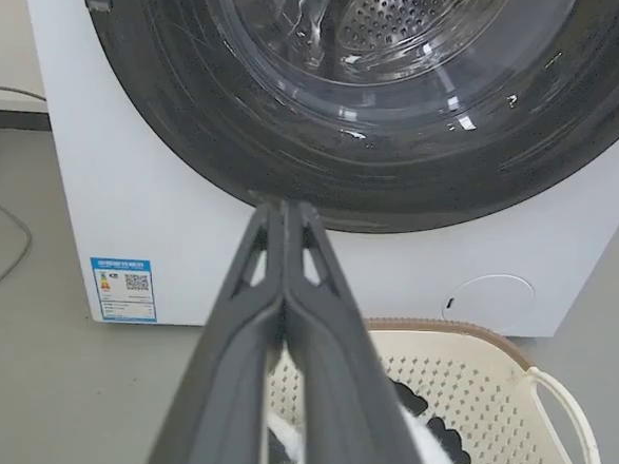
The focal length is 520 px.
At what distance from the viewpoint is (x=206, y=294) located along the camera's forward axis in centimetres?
63.6

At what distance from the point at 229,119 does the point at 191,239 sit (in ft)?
0.578

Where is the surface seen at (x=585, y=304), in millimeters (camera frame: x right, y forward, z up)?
(424, 812, -111)

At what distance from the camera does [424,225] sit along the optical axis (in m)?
0.524

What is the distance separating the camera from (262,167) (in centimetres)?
48.0

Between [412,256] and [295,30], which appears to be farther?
[412,256]

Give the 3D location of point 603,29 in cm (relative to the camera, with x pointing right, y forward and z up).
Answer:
(24.4, 41.7, 16.8)

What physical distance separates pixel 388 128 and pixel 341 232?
4.56 inches

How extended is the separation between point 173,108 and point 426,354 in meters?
0.364

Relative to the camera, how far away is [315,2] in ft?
1.504

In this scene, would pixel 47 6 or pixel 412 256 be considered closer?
pixel 47 6

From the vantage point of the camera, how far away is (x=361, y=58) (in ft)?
1.615

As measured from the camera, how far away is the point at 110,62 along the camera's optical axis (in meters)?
0.410

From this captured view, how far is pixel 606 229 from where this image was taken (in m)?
0.591

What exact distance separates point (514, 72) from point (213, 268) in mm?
381

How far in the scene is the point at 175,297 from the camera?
0.637 m

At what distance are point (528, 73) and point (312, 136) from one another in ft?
0.674

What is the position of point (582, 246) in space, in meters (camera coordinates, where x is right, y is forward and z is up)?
(0.316, 0.608, -0.016)

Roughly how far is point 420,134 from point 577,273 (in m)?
0.296

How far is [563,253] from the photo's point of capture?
613 millimetres

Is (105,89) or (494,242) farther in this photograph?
(494,242)
